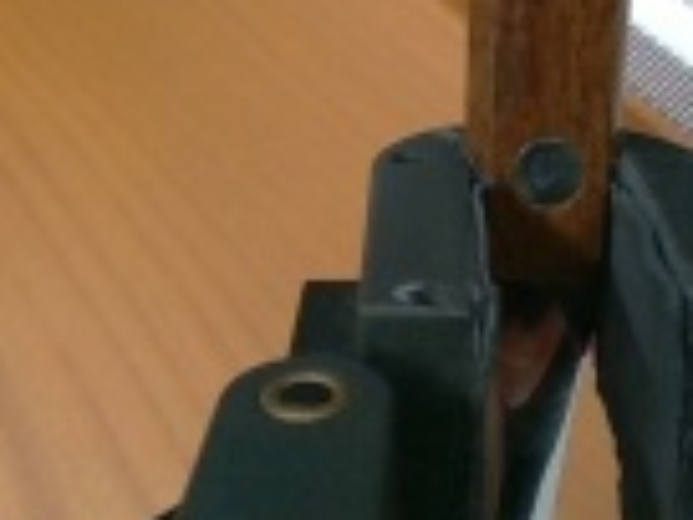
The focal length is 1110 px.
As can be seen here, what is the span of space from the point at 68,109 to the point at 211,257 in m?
0.053

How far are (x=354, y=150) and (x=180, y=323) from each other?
0.160 feet

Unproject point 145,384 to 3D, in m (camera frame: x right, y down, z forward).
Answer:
(-0.038, 0.023, 0.220)

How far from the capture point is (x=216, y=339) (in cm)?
22.0

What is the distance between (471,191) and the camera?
0.088 meters

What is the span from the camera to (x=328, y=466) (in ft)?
0.208

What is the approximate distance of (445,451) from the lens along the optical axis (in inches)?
2.96

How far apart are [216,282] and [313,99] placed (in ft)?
0.143

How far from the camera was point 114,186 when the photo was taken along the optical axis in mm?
240

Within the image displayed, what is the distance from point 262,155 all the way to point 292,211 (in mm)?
15

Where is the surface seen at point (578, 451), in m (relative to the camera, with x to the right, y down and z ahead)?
(0.040, 0.033, 0.193)

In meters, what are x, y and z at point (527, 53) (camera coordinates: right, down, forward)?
(0.014, -0.016, 0.083)

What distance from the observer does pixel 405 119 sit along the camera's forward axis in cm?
22.6

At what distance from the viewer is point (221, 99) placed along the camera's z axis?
0.240 m

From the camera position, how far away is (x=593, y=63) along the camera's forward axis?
8.3 cm

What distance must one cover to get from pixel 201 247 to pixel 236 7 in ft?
0.190

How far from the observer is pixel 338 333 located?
0.088 m
